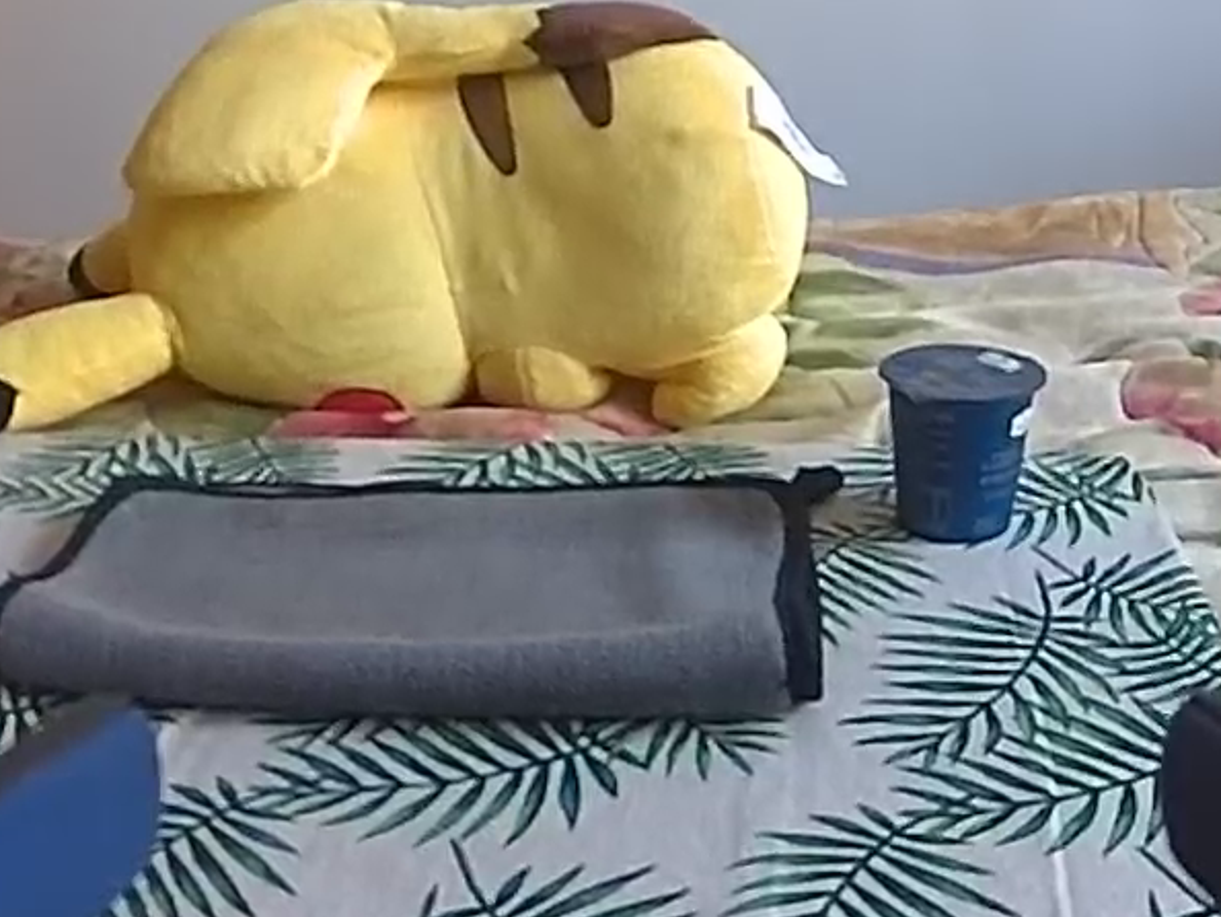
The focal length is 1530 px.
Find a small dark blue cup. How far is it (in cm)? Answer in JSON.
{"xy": [963, 406], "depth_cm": 57.2}
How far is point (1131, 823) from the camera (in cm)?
41.2
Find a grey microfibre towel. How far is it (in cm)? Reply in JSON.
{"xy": [356, 601], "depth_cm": 53.3}
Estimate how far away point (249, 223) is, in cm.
76.7
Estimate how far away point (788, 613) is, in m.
0.520
